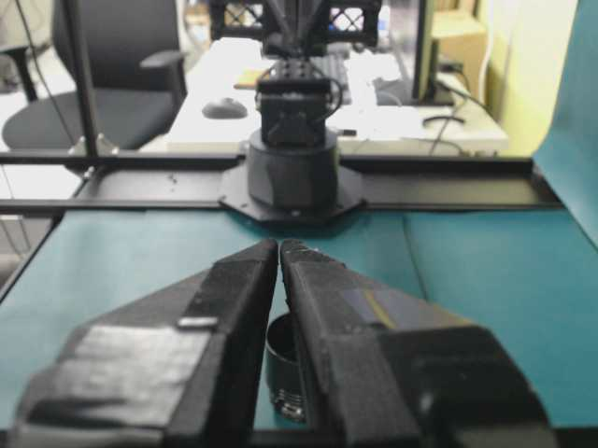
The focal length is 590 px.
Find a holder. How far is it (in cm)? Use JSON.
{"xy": [282, 358], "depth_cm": 43.9}
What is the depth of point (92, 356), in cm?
6.1
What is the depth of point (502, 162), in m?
0.976
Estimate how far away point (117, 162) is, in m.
0.978
